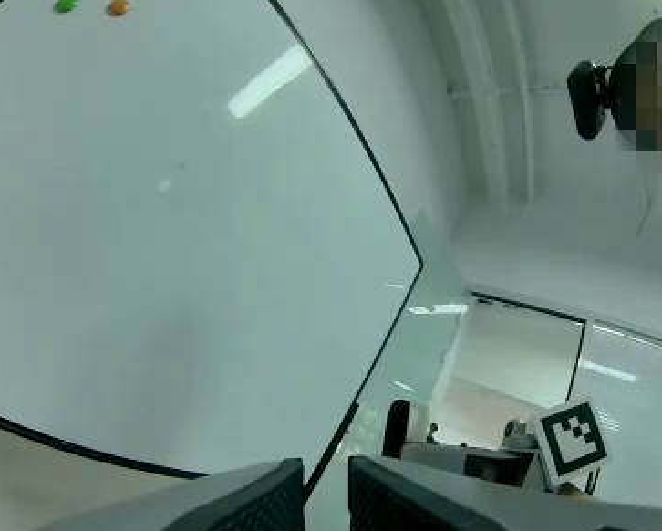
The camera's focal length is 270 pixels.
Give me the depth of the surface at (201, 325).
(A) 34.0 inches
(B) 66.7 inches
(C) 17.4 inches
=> (C)
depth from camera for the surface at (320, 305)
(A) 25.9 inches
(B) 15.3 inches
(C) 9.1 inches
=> (A)
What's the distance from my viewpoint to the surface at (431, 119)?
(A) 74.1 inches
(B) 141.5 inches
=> (A)
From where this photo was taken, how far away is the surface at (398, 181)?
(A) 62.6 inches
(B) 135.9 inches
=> (A)
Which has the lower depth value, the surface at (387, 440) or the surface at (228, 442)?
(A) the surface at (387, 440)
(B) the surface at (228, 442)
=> (A)
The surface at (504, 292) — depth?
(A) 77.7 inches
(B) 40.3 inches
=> (A)
